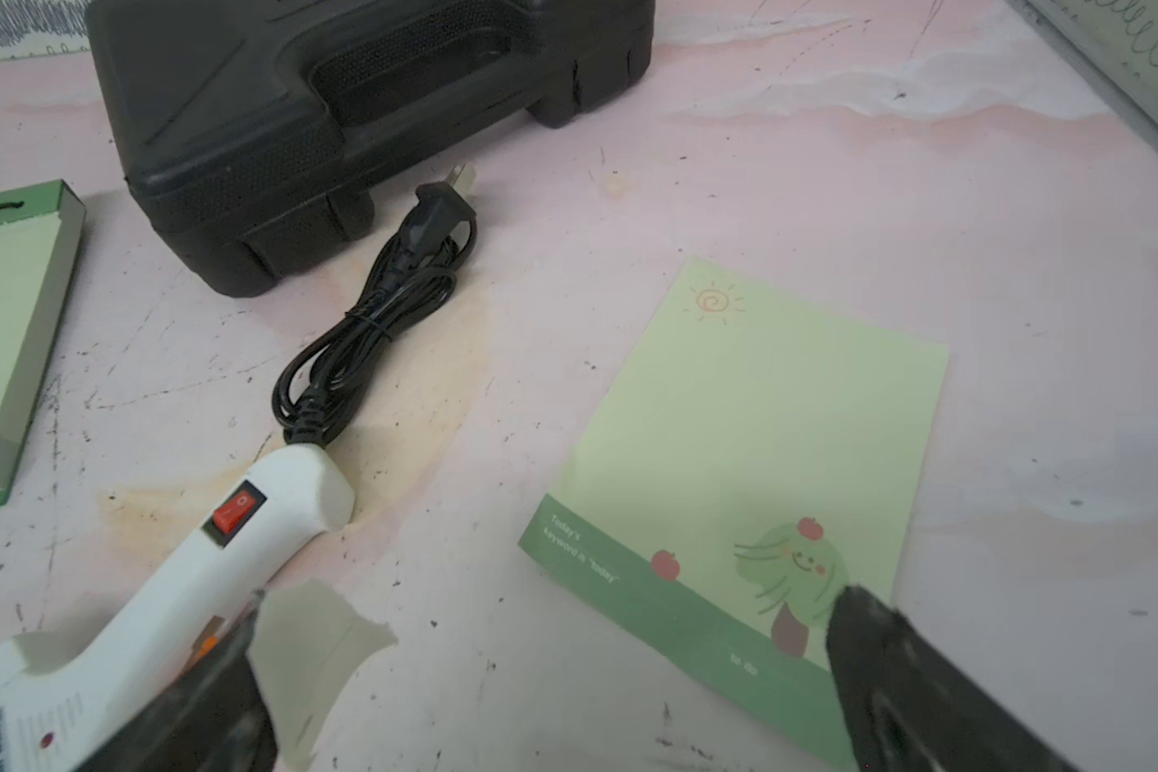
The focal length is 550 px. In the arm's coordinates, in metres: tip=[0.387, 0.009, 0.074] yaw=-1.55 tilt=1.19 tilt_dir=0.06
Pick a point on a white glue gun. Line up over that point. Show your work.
White glue gun: pixel (17, 719)
Where the gripper would land: (580, 693)
Offset right in the image ≈ -0.132 m
Offset up in the image ≈ -0.007 m
Image right, in the arm's axes = (cos(yaw), sin(yaw)) = (cos(-1.55), sin(-1.55)) = (0.021, -1.000)
Image up, in the arm's axes = (-sin(yaw), cos(yaw)) = (1.000, 0.021)
Move = offset right * image right + offset up * image up = -0.132 * (0.021, -1.000) + (-0.007) * (1.000, 0.021) = (-0.010, 0.132) m
New position = tip + move = (0.387, 0.009) + (-0.010, 0.132) = (0.377, 0.141) m
Length of the move = sqrt((-0.010)^2 + 0.132^2) = 0.132 m
Lined up to begin with (within 0.02 m)? 0.132 >= 0.02, so no
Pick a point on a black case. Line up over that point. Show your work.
Black case: pixel (319, 55)
Where the gripper would land: (580, 693)
Offset right in the image ≈ -0.098 m
Offset up in the image ≈ 0.195 m
Image right, in the arm's axes = (cos(yaw), sin(yaw)) = (cos(-1.55), sin(-1.55)) = (0.021, -1.000)
Image up, in the arm's axes = (-sin(yaw), cos(yaw)) = (1.000, 0.021)
Move = offset right * image right + offset up * image up = -0.098 * (0.021, -1.000) + 0.195 * (1.000, 0.021) = (0.193, 0.102) m
New position = tip + move = (0.387, 0.009) + (0.193, 0.102) = (0.580, 0.111) m
Length of the move = sqrt(0.193^2 + 0.102^2) = 0.218 m
Lined up to begin with (within 0.02 m)? 0.218 >= 0.02, so no
